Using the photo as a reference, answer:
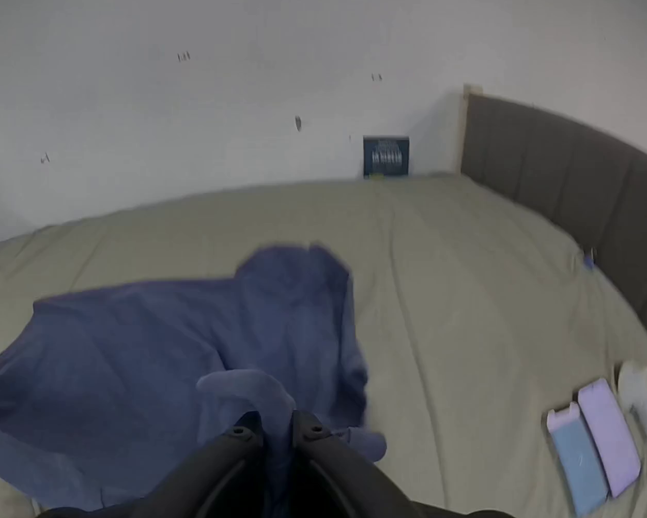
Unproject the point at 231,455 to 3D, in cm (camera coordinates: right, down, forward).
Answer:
(-2.6, 5.7, 6.9)

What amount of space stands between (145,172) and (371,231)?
809mm

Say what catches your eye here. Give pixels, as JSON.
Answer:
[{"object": "grey padded headboard", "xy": [623, 229]}]

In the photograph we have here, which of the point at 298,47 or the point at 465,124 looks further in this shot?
the point at 465,124

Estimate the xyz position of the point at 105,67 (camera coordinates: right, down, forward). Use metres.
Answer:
(-0.677, -0.670, 0.656)

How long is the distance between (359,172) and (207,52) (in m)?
0.658

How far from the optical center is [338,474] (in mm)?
63

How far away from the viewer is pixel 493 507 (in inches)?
7.24

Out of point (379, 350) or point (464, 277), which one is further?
point (464, 277)

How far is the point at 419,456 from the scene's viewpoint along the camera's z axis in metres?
0.239

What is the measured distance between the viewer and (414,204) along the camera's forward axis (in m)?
0.719

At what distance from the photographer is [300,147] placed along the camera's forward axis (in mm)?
959

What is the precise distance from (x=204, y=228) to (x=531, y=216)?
31.38 inches

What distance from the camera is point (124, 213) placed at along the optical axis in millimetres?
774

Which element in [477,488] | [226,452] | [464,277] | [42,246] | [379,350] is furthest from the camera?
[42,246]

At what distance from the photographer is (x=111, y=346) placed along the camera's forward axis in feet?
0.740

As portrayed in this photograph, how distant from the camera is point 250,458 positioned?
73 mm

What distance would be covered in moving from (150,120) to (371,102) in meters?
0.736
